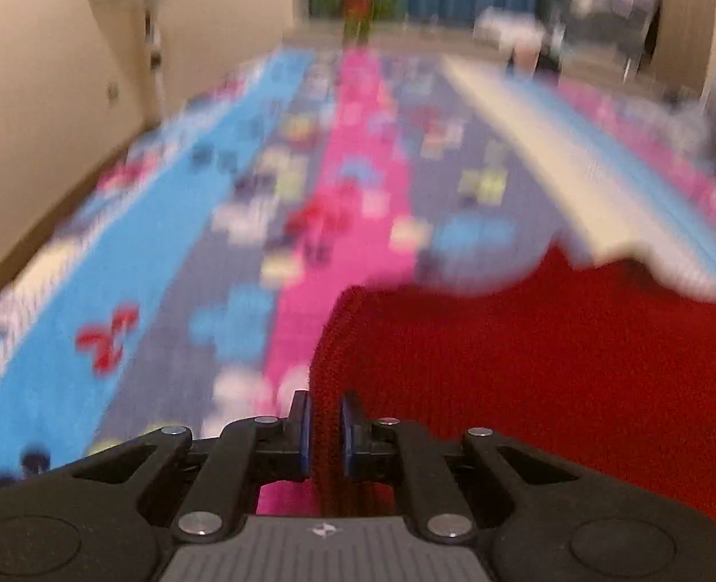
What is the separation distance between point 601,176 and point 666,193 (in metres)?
0.150

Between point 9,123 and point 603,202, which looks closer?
point 603,202

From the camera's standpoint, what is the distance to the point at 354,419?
0.111 m

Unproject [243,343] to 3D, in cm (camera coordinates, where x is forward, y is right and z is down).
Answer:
(28.6, -7.9, 3.7)

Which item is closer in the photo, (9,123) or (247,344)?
(247,344)

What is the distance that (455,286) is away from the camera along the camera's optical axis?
353 mm

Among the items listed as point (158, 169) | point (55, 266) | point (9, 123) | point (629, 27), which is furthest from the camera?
point (629, 27)

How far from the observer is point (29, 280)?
0.316 metres

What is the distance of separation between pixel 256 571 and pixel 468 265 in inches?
13.95

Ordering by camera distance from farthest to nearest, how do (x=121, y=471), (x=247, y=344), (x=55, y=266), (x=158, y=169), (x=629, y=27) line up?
(x=629, y=27), (x=158, y=169), (x=55, y=266), (x=247, y=344), (x=121, y=471)

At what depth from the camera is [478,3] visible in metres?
1.981

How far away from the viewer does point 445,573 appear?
0.160ft

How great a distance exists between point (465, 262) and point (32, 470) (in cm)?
38.0

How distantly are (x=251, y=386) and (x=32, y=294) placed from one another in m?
0.238

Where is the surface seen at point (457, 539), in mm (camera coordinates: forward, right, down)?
(56, 16, 38)

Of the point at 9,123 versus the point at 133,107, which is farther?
the point at 133,107

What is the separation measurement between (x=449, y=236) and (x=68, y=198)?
152.4cm

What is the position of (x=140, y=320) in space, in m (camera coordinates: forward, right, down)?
(0.293, -0.165, 0.022)

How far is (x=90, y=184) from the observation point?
143.1cm

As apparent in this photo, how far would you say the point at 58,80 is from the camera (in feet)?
3.737

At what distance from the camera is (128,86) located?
1581mm

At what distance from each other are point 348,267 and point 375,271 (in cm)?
2.3

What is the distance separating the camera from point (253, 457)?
8.7 centimetres
